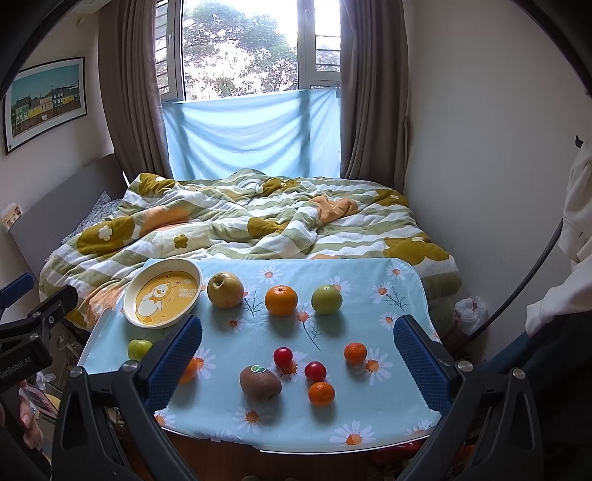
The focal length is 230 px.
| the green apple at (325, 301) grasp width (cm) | 5 |
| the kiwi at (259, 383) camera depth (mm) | 270 |
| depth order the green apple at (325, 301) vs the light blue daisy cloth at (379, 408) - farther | green apple |
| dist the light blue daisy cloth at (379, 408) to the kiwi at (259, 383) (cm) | 18 |
